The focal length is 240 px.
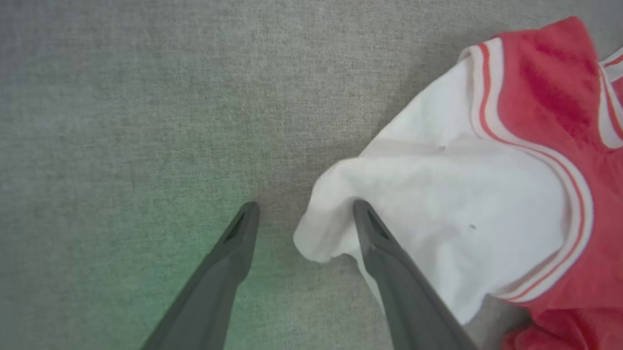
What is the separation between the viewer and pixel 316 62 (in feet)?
0.429

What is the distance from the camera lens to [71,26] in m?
0.109

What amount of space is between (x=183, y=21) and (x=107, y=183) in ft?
0.289

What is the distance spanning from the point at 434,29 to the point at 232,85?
128 millimetres

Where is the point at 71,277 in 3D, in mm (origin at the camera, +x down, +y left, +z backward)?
(52, 113, -107)

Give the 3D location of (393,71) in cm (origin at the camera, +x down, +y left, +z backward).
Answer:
(-5.7, -4.9, -13.9)

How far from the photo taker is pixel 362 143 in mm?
134

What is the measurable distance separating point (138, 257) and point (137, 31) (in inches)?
4.34

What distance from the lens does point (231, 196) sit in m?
0.120

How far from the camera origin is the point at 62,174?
0.349ft

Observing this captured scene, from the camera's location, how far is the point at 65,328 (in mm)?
107

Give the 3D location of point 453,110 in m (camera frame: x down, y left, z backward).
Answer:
(-0.030, -0.073, -0.122)

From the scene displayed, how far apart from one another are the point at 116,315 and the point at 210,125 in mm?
103

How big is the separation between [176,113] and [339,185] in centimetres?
8.6

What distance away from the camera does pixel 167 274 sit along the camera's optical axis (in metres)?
0.115

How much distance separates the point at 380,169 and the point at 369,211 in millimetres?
27

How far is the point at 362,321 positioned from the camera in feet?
0.450

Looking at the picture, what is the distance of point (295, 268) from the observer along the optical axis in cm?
12.7
